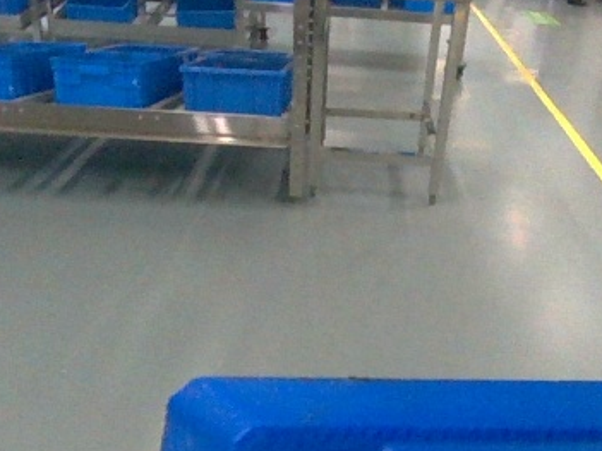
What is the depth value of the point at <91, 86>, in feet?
8.1 ft
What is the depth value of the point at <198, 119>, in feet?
7.9 ft
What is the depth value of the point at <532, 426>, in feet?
0.2 ft
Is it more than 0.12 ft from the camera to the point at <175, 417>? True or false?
true
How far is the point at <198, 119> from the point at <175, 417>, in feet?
7.8 ft
